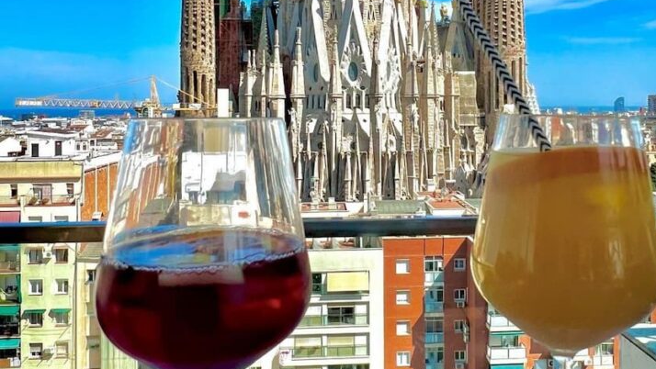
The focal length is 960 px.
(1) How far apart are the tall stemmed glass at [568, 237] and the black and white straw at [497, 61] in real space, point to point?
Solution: 12.9 centimeters
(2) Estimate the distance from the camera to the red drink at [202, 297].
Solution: 43.6 centimeters
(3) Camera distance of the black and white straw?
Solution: 56.0 centimeters
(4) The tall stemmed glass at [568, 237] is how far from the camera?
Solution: 47.2 centimeters
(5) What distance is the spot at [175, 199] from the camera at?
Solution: 46.4 centimeters
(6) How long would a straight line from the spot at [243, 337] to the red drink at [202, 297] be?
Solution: 2.7 centimeters
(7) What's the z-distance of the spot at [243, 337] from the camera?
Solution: 44.2 centimeters
